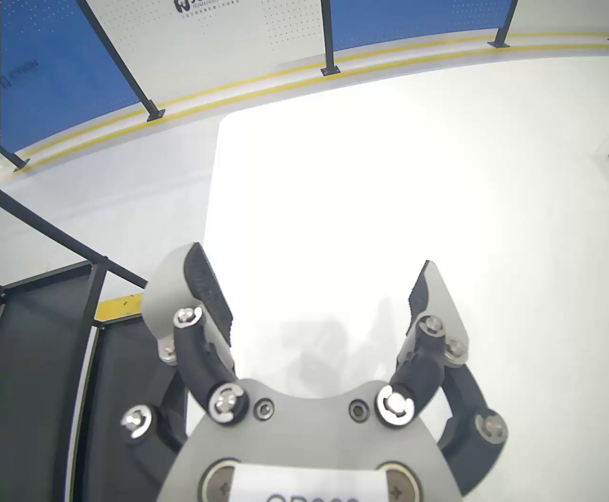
State how much farther from the camera point (123, 159) is than point (427, 329).
A. 39.8 cm B. 217.5 cm C. 70.1 cm D. 123.5 cm
D.
Need depth of point (75, 280) from the camera.
A. 70.0 cm B. 42.6 cm C. 114.9 cm D. 26.0 cm
B.
Is point (92, 82) in excess of 60 cm from the lens?
A. Yes B. No
A.
I'd like the distance from the camera to point (353, 332).
A. 3.0 cm B. 5.4 cm C. 17.7 cm D. 9.8 cm
C.
what depth is point (261, 275) at
A. 9.4 cm B. 14.2 cm C. 21.4 cm D. 32.4 cm
C.
In the actual world, point (92, 82) is how far from point (427, 329)?
A. 192.9 cm B. 116.0 cm C. 69.7 cm
A.
Give me the depth of point (481, 194).
A. 11.6 cm B. 22.9 cm C. 5.8 cm
B.
